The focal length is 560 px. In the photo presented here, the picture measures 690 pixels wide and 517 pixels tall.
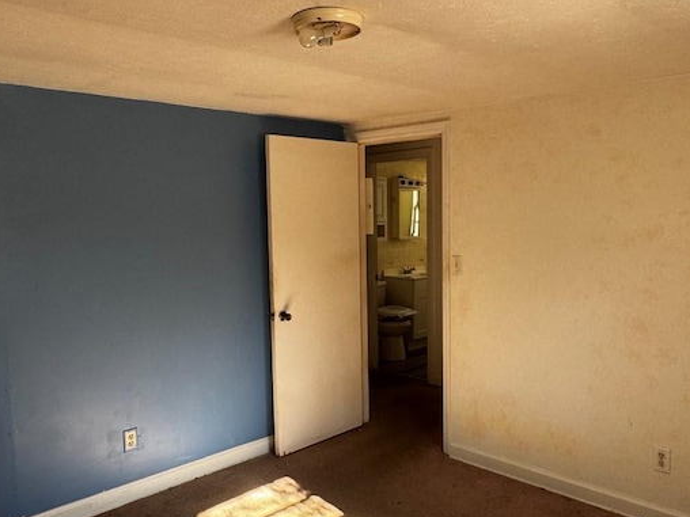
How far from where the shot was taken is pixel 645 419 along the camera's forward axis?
8.78 ft

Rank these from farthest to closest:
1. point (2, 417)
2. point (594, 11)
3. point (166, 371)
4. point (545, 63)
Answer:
point (166, 371) > point (2, 417) > point (545, 63) > point (594, 11)

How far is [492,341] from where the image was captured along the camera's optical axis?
326 cm

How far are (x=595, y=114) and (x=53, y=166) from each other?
2.66 meters

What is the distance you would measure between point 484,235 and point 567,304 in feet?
2.02

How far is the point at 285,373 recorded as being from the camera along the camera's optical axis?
360 centimetres

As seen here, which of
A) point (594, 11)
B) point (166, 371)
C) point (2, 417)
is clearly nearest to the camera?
point (594, 11)

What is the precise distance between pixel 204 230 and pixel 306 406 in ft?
4.35

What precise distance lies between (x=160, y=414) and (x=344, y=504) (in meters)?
1.13

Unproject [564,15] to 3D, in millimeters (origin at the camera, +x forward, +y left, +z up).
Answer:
(1692, -672, 744)

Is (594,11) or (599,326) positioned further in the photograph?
(599,326)

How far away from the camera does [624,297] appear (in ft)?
8.92

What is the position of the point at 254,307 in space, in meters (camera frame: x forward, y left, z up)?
(3.61, 0.57, -0.31)

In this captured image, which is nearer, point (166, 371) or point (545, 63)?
point (545, 63)

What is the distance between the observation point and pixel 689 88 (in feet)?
8.05

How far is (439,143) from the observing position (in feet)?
15.7

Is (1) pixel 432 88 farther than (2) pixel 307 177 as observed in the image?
No

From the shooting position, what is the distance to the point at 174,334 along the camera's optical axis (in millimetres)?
3250

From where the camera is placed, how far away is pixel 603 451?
2833mm

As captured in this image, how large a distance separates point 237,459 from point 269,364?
61cm

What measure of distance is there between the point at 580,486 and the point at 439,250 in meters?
2.36

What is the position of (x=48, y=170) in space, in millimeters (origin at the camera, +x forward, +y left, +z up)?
(2761, 1403, 419)

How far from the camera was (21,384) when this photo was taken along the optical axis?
272 cm
